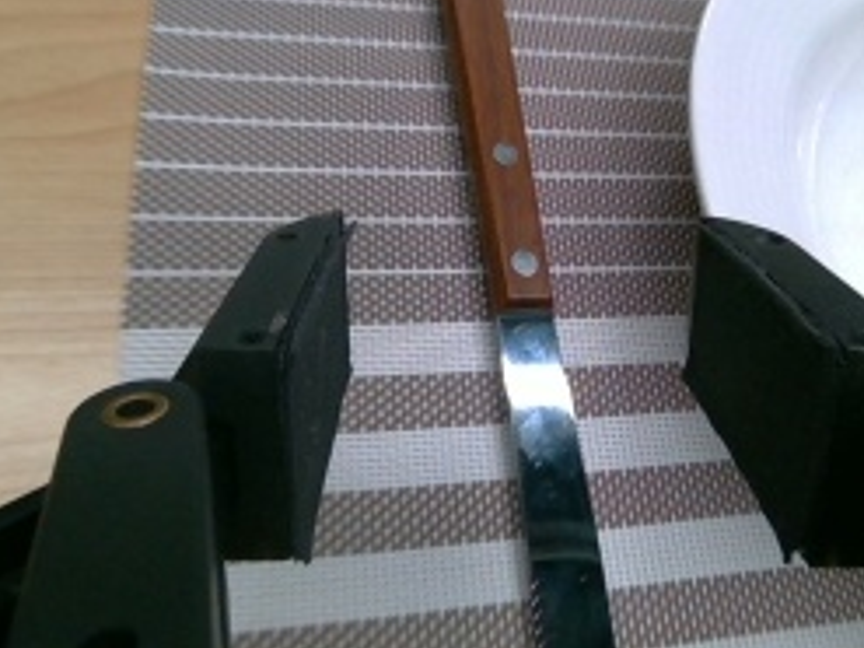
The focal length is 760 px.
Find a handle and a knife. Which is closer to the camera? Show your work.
Handle: pixel (498, 155), depth: about 18.3 cm
Knife: pixel (571, 597), depth: about 14.8 cm
Comparison: 14.8 < 18.3
Closer: knife
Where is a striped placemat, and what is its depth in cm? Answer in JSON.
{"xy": [299, 110], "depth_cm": 18.7}
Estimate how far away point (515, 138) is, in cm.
18.6
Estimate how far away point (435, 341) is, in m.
0.17
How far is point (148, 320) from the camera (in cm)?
15.7
